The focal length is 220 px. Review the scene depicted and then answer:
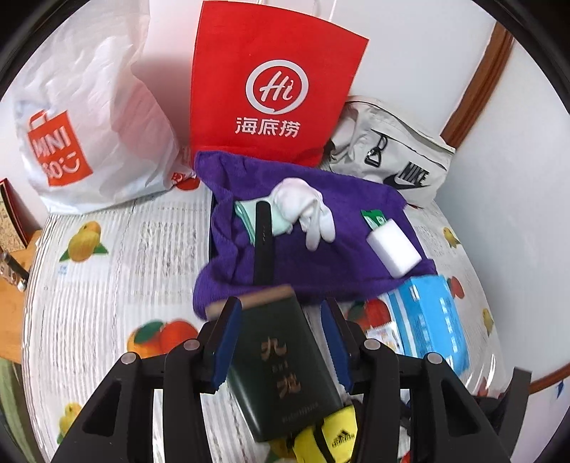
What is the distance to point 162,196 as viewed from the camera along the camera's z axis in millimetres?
283

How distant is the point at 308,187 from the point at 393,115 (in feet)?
0.778

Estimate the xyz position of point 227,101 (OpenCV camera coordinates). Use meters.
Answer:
(-0.071, -0.194, 0.238)

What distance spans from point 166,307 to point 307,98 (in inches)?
12.77

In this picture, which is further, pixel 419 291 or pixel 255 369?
pixel 419 291

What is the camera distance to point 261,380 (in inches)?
5.52

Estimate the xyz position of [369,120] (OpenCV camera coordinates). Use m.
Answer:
(0.156, -0.226, 0.319)

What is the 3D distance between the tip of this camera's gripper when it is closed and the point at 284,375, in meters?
0.063

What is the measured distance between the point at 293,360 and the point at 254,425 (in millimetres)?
62

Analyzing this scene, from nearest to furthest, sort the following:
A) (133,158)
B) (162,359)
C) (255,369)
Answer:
1. (162,359)
2. (255,369)
3. (133,158)

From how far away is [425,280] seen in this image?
0.806ft

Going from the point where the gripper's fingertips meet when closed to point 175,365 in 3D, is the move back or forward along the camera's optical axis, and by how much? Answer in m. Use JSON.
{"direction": "back", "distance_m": 0.067}

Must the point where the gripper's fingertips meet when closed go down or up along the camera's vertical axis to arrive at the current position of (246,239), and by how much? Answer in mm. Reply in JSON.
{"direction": "up", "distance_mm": 44}

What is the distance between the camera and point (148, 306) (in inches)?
7.86

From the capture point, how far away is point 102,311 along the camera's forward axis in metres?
0.177

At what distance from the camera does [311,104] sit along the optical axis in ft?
0.880

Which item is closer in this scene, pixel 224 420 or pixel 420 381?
pixel 420 381

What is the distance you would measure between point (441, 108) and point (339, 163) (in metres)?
0.444

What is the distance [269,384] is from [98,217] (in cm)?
30.7

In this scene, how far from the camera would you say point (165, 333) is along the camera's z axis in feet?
0.626

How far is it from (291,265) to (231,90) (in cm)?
24.3

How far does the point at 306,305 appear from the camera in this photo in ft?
0.802

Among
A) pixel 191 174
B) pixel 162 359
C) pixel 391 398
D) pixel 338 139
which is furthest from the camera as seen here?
pixel 338 139

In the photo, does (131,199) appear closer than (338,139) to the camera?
Yes

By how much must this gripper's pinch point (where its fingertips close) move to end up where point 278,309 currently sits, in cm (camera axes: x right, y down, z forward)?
(-0.2, 1.6, 4.5)

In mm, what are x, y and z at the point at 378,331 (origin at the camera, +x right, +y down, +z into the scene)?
(127, 109, 252)

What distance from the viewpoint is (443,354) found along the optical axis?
191mm
